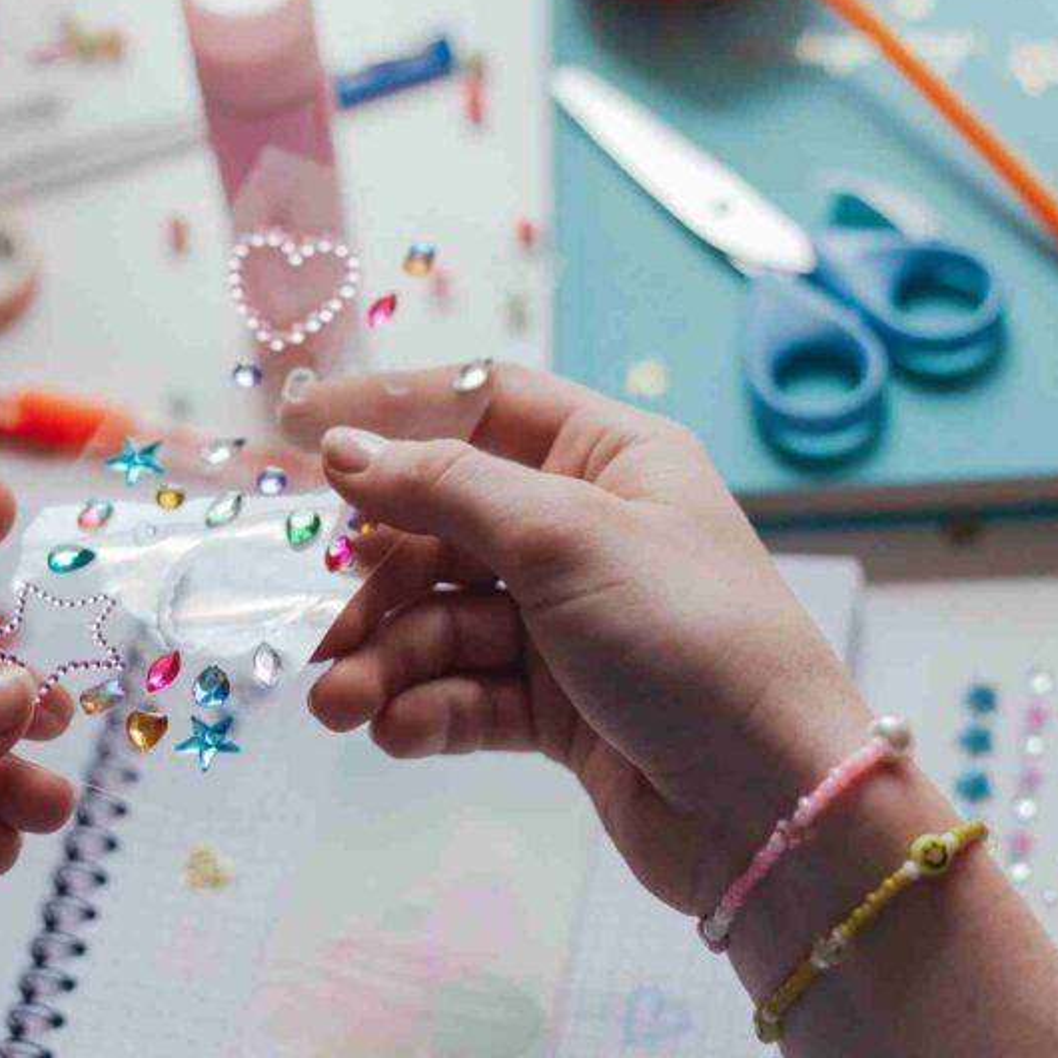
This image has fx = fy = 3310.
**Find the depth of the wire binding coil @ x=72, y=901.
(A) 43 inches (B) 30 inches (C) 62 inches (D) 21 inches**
B

